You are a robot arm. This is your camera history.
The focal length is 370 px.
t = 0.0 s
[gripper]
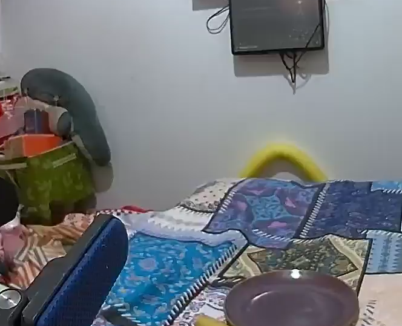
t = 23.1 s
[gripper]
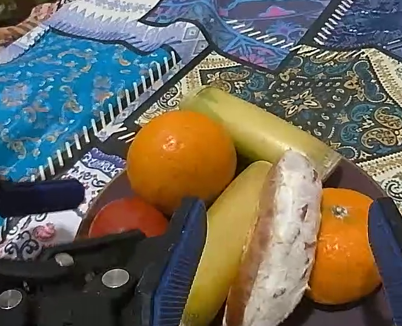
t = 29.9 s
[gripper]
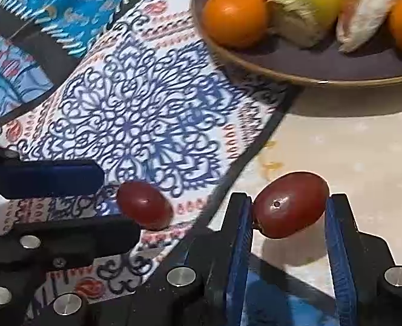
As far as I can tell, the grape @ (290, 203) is 0.12m from the camera.
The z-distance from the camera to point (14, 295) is 0.10m.
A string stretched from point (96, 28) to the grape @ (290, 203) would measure 0.25m.
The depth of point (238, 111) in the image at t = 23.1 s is 0.24m.
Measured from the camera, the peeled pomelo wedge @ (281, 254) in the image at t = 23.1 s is 0.15m away.
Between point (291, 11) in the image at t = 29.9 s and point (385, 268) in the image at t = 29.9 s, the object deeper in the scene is point (291, 11) in the image at t = 29.9 s.
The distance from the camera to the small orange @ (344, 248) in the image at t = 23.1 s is 0.16m.
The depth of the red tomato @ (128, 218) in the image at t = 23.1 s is 0.19m.
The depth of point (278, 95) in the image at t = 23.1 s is 0.32m.
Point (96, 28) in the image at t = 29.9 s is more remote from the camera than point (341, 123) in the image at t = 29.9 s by 0.12m.
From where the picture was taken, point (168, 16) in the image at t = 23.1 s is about 0.40m away.
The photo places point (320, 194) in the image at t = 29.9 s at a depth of 0.12m.
